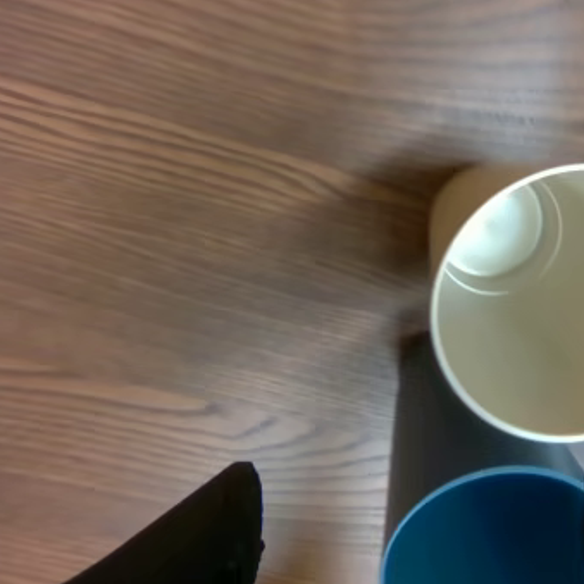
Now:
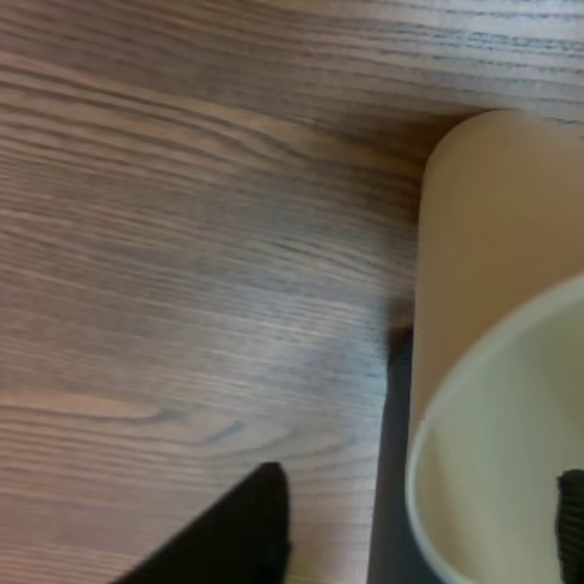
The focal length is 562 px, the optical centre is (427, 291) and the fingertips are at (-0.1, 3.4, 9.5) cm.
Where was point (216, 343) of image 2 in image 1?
[261, 344]
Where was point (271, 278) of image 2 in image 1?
[311, 289]
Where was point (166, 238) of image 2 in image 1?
[234, 254]
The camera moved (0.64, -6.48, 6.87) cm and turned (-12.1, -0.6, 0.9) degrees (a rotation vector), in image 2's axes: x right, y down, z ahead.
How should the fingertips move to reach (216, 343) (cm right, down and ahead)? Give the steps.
In image 1: (261, 344)
Lens distortion: small
Corrected for the turn = (261, 344) rotated by (12.1, 0.6, -0.9) degrees = (267, 227)
Parallax in y = 227 - 343 = -116 px
Pixels from centre = 227 - 291 = -64 px
Depth = (focal length * move down - pixels from centre * move ahead) / parallax = (562 * (-6.48) - (-64) * 6.87) / (-116) = (-3641.76 - (-439.68)) / (-116) = -3202.08 / (-116) = 27.6 cm
Right of the camera = (x - centre x) * depth / focal length = (216 - 427) * 27.6 / 562 = -10.4 cm
Down from the camera = (y - centre y) * depth / focal length = (343 - 291) * 27.6 / 562 = 2.6 cm
Offset = (right, down, depth) - fingertips = (-10.4, 2.6, 27.6) - (-0.1, 3.4, 9.5) = (-10.3, -0.8, 18.1) cm
Between the fingers? no
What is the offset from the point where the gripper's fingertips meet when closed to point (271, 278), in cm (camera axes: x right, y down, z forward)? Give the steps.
In image 1: (311, 289)
Lens distortion: small
Corrected for the turn = (311, 289) rotated by (12.1, 0.6, -0.9) degrees = (314, 170)
Parallax in y = 170 - 278 = -108 px
Pixels from centre = 170 - 291 = -121 px
Depth = (focal length * move down - pixels from centre * move ahead) / parallax = (562 * (-6.48) - (-121) * 6.87) / (-108) = (-3641.76 - (-831.27)) / (-108) = -2810.49 / (-108) = 26.0 cm
Right of the camera = (x - centre x) * depth / focal length = (271 - 427) * 26.0 / 562 = -7.2 cm
Down from the camera = (y - centre y) * depth / focal length = (278 - 291) * 26.0 / 562 = -0.6 cm
Offset = (right, down, depth) - fingertips = (-7.2, -0.6, 26.0) - (-0.1, 3.4, 9.5) = (-7.1, -4.0, 16.5) cm
Between the fingers? no
